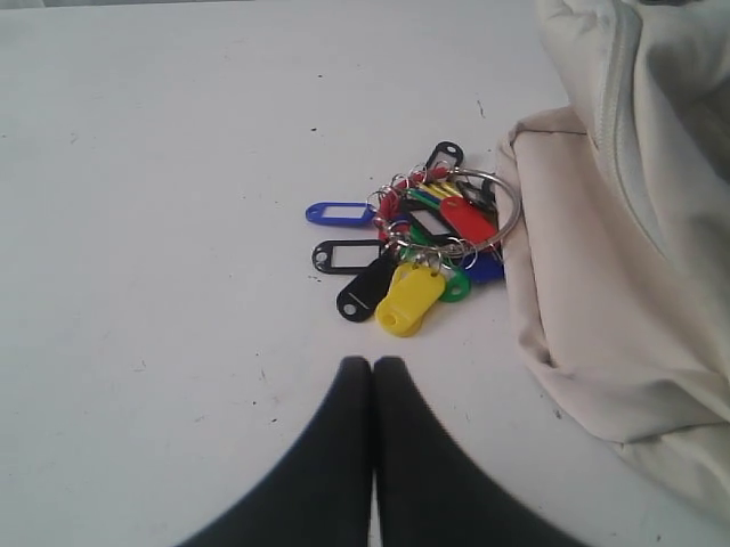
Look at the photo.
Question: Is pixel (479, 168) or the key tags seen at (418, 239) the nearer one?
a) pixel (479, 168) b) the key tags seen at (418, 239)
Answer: b)

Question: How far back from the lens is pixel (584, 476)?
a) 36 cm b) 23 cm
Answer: b)

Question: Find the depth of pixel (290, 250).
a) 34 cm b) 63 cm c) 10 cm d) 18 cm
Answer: a)

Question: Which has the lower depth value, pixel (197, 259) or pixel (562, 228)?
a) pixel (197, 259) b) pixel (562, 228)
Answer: b)

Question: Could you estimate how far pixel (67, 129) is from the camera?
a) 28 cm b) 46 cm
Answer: b)

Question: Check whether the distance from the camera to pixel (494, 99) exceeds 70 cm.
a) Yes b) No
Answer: b)

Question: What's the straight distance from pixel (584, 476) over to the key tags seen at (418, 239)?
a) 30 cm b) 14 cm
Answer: b)

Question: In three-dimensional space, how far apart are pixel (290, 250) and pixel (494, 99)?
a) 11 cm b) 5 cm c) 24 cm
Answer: c)

